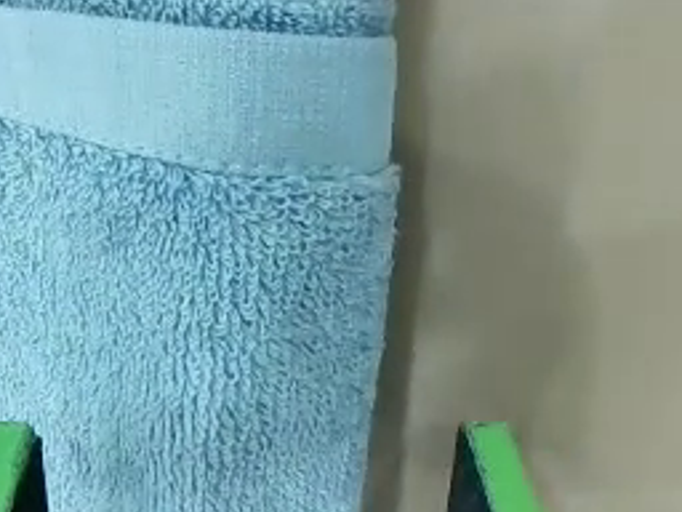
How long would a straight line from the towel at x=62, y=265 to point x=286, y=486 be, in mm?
Just about 51 millimetres.
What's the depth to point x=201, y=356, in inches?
Somewhere near 5.7 inches.
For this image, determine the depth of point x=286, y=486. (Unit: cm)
Depth: 15.0 centimetres.
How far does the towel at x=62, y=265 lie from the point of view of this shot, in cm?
The depth is 15.2 centimetres.
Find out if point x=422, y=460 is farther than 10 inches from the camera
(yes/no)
No
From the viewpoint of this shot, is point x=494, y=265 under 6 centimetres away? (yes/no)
No
